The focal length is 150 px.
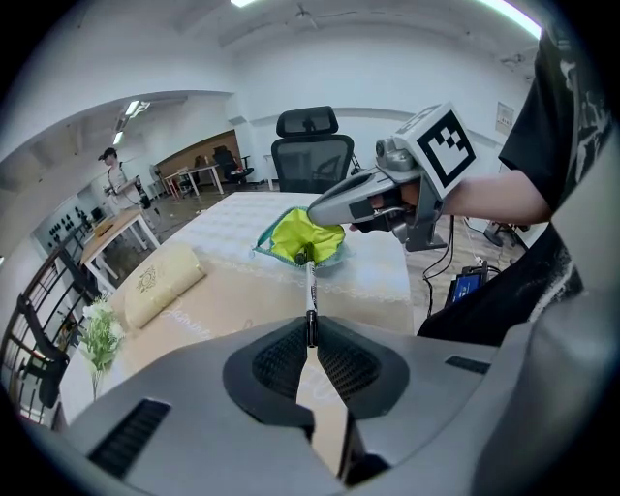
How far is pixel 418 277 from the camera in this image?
115.9cm

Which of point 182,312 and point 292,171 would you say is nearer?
point 182,312

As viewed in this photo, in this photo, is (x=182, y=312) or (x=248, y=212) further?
(x=248, y=212)

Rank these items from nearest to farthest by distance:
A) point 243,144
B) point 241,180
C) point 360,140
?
point 360,140 < point 243,144 < point 241,180

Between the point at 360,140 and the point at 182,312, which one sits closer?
the point at 182,312

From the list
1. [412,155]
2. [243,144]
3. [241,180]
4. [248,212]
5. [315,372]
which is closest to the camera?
[412,155]

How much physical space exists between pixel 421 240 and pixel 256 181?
3906 mm

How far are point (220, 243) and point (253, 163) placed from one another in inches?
138.55

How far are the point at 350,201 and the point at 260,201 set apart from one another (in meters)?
0.570

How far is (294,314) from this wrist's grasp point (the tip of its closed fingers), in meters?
0.147

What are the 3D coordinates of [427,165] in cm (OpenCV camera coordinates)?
(10.2, -7.1, 9.7)

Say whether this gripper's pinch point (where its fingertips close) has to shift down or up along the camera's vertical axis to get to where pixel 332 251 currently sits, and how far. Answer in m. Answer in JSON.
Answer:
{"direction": "up", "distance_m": 0.047}

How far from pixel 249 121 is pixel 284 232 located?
382.9 cm

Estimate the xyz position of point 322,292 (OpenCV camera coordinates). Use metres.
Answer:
(0.024, 0.086, 0.269)

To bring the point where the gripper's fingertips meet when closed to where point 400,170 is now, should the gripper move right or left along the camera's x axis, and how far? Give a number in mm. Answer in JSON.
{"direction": "right", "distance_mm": 82}

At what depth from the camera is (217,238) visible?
0.425 meters

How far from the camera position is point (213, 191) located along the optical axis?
136.12 inches

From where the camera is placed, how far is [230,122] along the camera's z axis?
8.373ft

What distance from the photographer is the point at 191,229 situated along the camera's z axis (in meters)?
0.493

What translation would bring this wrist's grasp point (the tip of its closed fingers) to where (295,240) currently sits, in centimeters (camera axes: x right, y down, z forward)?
(-2.6, -6.1, 8.0)

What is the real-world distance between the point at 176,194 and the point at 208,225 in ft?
17.499

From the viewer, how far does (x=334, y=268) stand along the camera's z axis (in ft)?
1.020

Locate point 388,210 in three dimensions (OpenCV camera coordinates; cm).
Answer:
(8.6, -3.9, 14.5)

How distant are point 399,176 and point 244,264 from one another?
34.1 centimetres

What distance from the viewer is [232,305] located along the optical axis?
252mm

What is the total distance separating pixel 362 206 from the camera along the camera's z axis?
5.64 inches

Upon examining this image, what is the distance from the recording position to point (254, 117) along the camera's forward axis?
2438 millimetres
